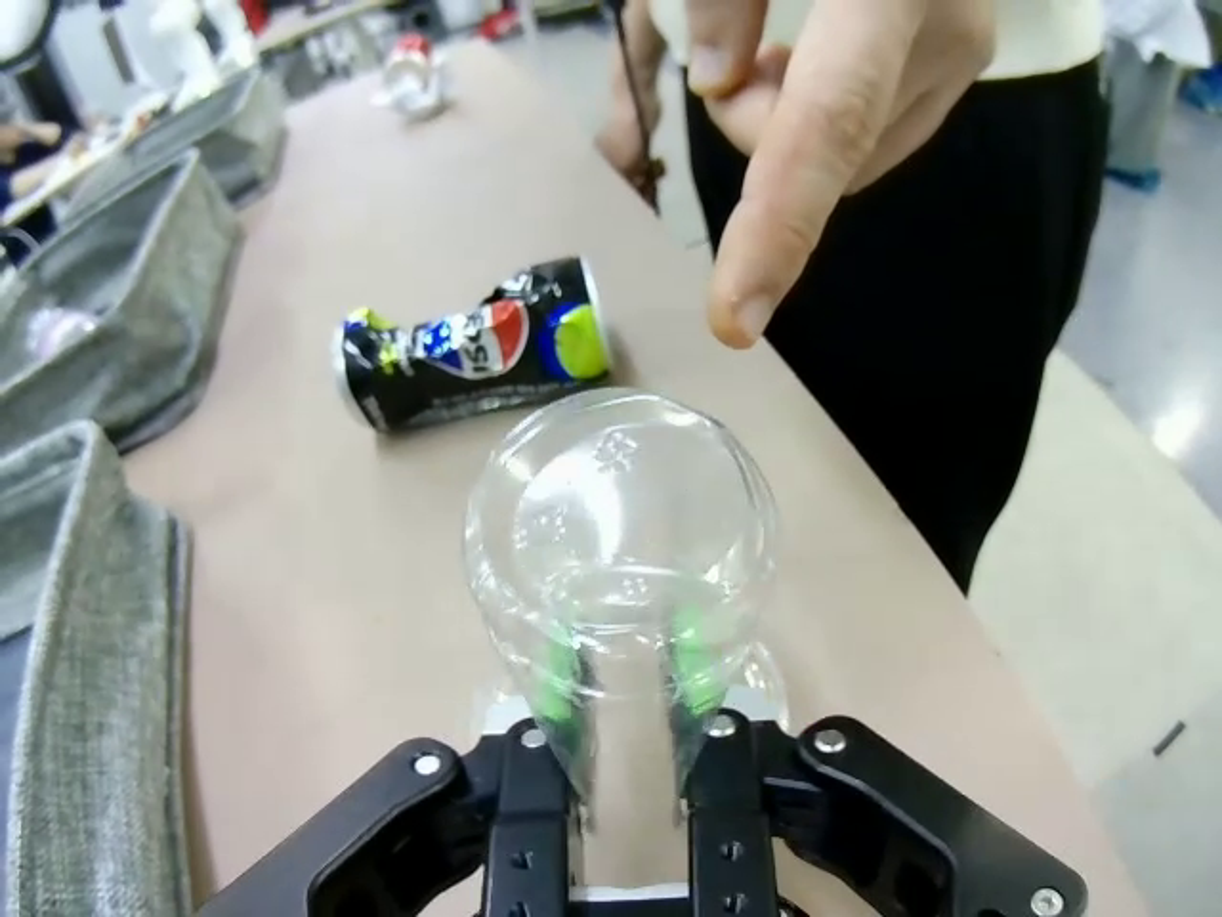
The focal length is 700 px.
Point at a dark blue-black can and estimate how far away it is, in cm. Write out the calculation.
Location: (474, 344)
Edges: (342, 384), (603, 318)
Size in pixels = √((603 − 342)² + (384 − 318)²) = 269 px
Actual size ≈ 10.7 cm
Distance from the camera = focal length × actual size ÷ size in pixels = 700 × 10.7 ÷ 269 = 27.8 cm
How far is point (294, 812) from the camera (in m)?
0.190
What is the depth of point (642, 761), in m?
0.094
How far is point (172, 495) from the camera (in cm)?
30.7
